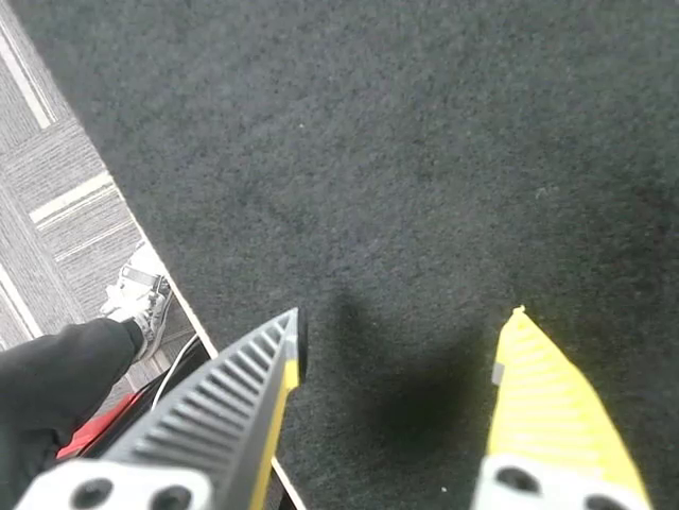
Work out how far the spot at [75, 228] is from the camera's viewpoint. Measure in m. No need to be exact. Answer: Depth: 1.06 meters.
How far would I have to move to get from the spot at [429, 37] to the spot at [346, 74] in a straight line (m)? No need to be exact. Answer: Around 0.02 meters.
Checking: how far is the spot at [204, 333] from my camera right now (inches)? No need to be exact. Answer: The depth is 6 inches.
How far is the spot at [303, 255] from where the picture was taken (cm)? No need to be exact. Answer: Close to 15 centimeters.
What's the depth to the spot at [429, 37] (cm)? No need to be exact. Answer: Maybe 13 centimeters.
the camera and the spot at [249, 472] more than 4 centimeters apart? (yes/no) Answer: yes
